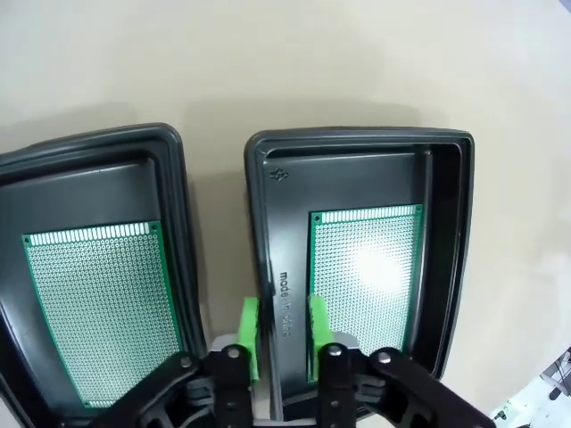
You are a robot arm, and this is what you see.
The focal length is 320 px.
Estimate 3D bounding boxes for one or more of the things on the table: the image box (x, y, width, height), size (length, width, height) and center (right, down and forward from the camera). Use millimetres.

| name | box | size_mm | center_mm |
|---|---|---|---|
| black plastic tray | [244, 128, 230, 292] | [169, 130, 42] | [46, 38, 174] |

